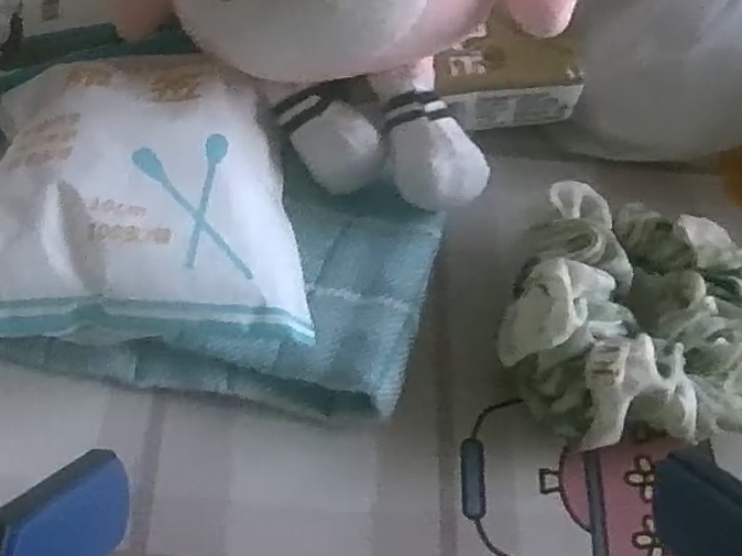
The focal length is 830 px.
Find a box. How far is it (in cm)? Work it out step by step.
Position in the image: (502, 79)
Opposite edges: (436, 77), (577, 63)
Apparent size = √((577 - 436)² + (77 - 63)²) = 142 px
Actual size ≈ 4.8 cm
Distance = focal length × actual size / apparent size = 830 × 4.8 / 142 = 28.1 cm
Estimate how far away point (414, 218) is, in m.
0.255
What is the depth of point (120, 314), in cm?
19.6
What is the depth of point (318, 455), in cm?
22.2
